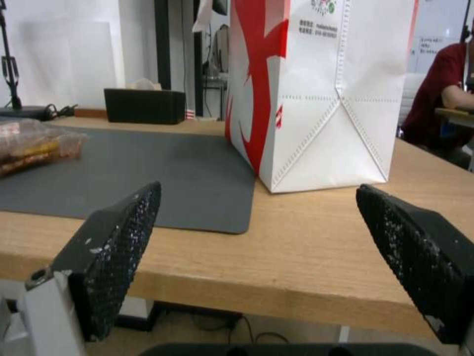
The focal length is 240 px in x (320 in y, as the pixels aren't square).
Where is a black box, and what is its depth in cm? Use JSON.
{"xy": [129, 105], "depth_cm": 74.6}
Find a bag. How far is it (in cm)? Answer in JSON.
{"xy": [318, 66], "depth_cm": 30.5}
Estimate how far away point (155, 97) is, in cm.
72.6
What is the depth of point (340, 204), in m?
0.317
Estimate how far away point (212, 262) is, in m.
0.211
